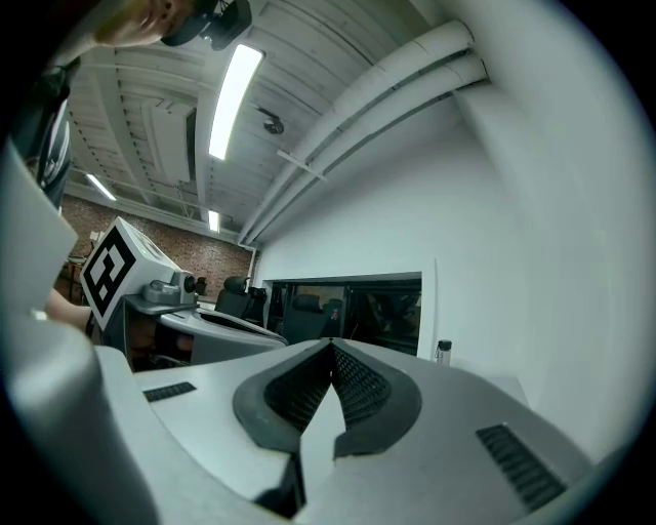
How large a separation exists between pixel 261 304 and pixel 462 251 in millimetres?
2626

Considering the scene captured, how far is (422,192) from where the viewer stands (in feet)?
3.401

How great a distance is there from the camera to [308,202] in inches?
95.17

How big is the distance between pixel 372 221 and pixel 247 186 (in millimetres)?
2544

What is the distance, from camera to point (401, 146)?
48.86 inches

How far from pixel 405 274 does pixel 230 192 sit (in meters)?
3.514

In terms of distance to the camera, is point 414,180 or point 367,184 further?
point 367,184

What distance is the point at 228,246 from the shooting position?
4081mm

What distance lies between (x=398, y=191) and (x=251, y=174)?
2.411 meters

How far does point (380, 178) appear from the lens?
140.6cm

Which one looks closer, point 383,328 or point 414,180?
point 414,180

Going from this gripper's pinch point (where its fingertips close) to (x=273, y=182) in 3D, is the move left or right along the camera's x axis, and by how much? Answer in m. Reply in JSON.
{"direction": "left", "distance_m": 0.714}

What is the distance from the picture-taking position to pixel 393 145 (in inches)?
49.38

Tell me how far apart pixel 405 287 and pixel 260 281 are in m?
3.442

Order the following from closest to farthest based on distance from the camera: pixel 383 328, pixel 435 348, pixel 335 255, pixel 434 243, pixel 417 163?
pixel 435 348, pixel 434 243, pixel 417 163, pixel 383 328, pixel 335 255

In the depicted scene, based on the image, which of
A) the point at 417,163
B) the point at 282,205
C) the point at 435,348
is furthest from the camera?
the point at 282,205

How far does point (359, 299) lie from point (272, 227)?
272.0 cm

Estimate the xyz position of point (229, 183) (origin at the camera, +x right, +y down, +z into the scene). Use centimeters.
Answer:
(-196.7, -153.5, 248.3)

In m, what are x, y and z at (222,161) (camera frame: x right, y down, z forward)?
(-1.787, -1.672, 1.986)

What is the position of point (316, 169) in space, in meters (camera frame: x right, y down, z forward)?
(-0.156, -0.973, 1.479)

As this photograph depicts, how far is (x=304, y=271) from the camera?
2101mm

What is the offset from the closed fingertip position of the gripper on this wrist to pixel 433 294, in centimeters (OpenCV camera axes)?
(63.0, 14.4, 73.2)

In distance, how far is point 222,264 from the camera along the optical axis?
393.9 cm

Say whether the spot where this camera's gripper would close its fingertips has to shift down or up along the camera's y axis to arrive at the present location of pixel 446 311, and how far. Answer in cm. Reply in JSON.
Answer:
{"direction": "down", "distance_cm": 23.2}

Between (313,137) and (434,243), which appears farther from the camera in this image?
(313,137)

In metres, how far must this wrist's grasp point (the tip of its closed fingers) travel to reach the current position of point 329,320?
1.957

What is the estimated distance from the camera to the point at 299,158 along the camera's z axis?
132.0 centimetres
